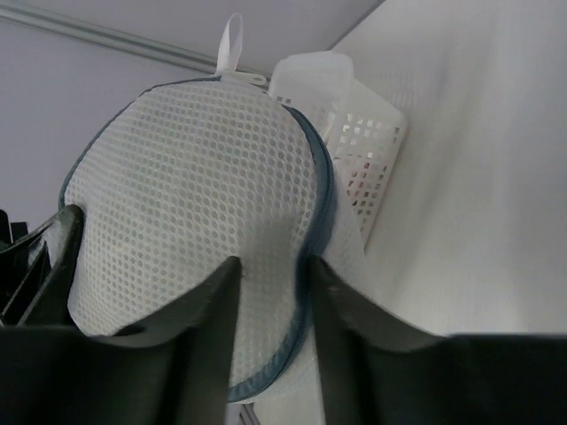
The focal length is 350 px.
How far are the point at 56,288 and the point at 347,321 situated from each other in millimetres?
174

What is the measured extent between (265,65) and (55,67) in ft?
1.35

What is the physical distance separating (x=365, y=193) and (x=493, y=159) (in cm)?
13.1

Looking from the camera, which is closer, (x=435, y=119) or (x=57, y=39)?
(x=435, y=119)

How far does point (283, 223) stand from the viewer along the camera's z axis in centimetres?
15.0

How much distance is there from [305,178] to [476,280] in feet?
0.67

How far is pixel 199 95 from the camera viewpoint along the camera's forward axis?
172 millimetres

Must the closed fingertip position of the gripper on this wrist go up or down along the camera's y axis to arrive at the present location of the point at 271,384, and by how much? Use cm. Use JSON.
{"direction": "down", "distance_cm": 5.6}

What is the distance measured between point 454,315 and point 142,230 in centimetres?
25.7

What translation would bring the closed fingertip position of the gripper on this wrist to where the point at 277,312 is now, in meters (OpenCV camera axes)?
(0.001, 0.022, 0.001)

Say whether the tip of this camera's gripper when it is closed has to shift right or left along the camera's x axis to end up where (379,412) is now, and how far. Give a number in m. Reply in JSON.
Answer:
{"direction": "right", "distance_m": 0.020}

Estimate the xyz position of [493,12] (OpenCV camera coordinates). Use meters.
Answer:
(0.180, -0.173, 0.293)

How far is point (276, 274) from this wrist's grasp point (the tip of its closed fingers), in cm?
0.6

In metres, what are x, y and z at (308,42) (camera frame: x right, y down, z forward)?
(0.047, -0.318, 0.636)

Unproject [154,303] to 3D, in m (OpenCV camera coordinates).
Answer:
(-0.061, 0.041, 0.163)

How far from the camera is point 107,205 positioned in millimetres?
177

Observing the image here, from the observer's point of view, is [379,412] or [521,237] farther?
[521,237]

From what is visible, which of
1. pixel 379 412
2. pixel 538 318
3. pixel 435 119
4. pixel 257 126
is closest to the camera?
pixel 379 412

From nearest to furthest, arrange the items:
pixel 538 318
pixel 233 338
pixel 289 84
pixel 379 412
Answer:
pixel 379 412 → pixel 233 338 → pixel 538 318 → pixel 289 84

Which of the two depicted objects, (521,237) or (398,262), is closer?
(521,237)

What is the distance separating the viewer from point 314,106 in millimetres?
535

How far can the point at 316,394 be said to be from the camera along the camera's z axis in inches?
19.06

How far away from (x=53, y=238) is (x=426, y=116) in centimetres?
33.9

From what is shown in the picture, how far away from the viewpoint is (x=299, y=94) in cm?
52.4

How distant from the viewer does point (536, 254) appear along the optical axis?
23.4cm

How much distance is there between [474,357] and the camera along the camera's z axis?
0.106ft

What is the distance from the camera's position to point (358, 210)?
381mm
